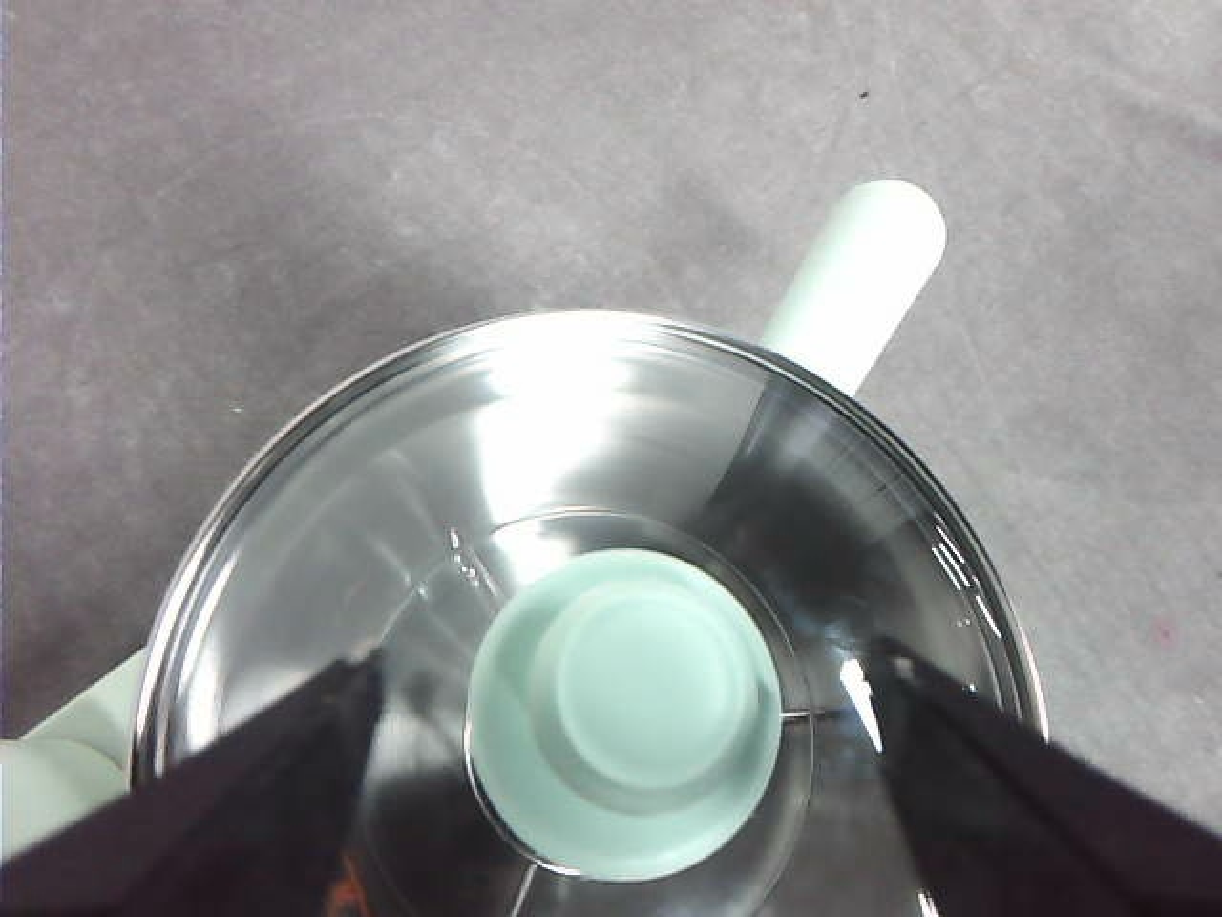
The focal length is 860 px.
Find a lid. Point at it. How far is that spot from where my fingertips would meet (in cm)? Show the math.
Where the fingertips would meet: at (632, 667), depth ≈ 12.3 cm
Lid: at (434, 495), depth ≈ 17.8 cm
Ahead = object depth - fingertip depth = 17.8 - 12.3 = 5.5 cm
Right of the fingertips ≈ -4.0 cm
Down from the fingertips ≈ -2.2 cm
Distance = sqrt(ahead^2 + right^2 + down^2) = sqrt(5.5^2 + (-4.0)^2 + (-2.2)^2) = 7.1 cm
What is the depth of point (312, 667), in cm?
16.4
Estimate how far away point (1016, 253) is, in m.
0.376
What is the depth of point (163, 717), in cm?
14.5
